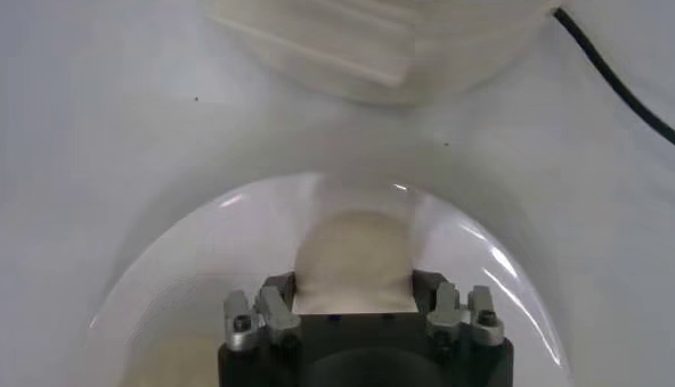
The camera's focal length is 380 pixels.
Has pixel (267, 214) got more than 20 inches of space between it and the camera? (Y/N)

N

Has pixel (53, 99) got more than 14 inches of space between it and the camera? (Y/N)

N

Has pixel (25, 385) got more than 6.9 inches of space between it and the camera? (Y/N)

Y

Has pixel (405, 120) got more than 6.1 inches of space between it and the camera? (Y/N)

Y

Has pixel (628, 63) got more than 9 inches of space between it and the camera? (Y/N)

Y

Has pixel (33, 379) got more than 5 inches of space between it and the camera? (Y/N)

Y

